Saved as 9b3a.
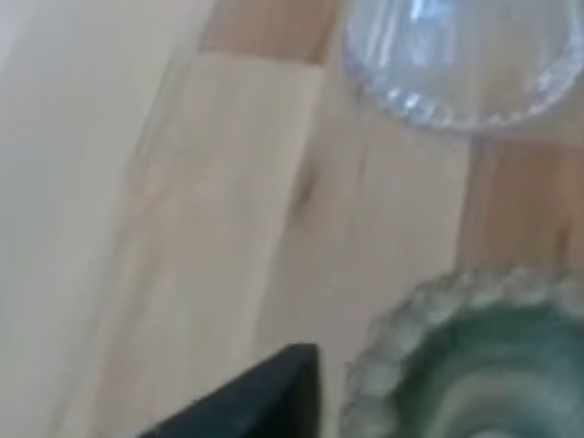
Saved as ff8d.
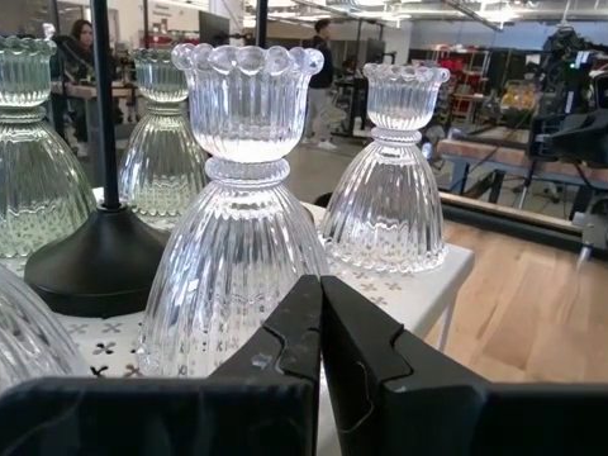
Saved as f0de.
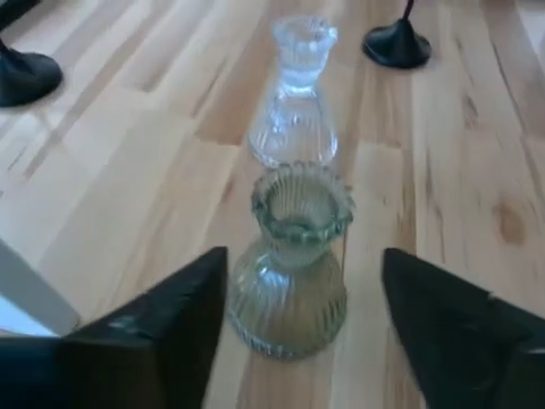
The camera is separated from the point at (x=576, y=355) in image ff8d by 377 mm.
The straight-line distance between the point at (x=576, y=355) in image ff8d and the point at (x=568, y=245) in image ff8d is 279 mm.
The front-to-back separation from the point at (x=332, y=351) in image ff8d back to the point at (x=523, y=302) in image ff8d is 367 mm.
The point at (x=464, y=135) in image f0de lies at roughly 306 mm from the camera.
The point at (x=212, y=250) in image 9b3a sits 213 mm from the camera.
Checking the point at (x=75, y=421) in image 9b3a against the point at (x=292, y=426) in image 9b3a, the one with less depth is the point at (x=292, y=426) in image 9b3a.
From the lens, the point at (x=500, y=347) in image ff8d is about 378 mm away.
